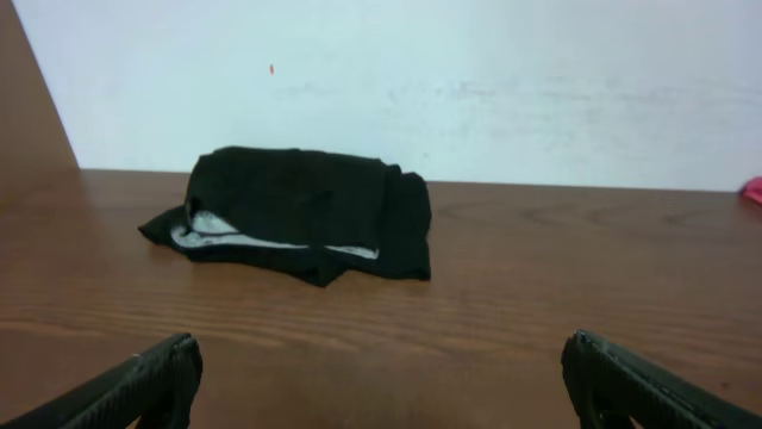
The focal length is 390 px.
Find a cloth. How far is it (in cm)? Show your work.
Location: (305, 213)
Endpoints: (186, 201), (426, 232)
Size in the image = sqrt((426 - 186)^2 + (232 - 201)^2) = 242 px
Physical size ≈ 26.3 cm
Distance from the camera = focal length * physical size / size in the image = 390 * 26.3 / 242 = 42.4 cm
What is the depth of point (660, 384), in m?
0.066
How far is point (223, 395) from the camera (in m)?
0.283
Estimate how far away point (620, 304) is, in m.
0.379
